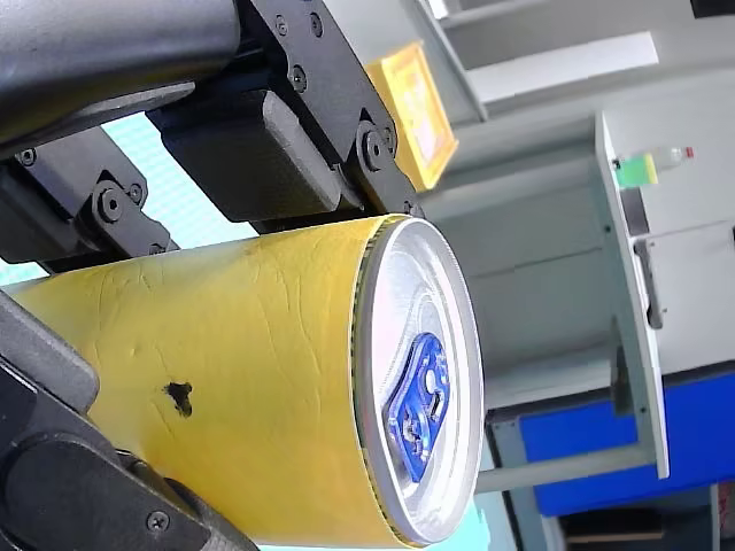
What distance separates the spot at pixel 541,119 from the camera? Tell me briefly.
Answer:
The distance between the lens and the spot at pixel 541,119 is 224.4 centimeters.
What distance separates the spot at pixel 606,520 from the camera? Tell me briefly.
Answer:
The distance between the lens and the spot at pixel 606,520 is 264.8 centimeters.
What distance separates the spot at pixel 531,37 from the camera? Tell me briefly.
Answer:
The distance between the lens and the spot at pixel 531,37 is 220.7 centimeters.
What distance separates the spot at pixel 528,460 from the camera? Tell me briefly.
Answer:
The distance between the lens and the spot at pixel 528,460 is 246.5 centimeters.
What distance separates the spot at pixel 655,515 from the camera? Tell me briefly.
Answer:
The distance between the lens and the spot at pixel 655,515 is 261.9 centimeters.
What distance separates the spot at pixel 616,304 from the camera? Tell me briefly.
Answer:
The distance between the lens and the spot at pixel 616,304 is 156.7 centimeters.
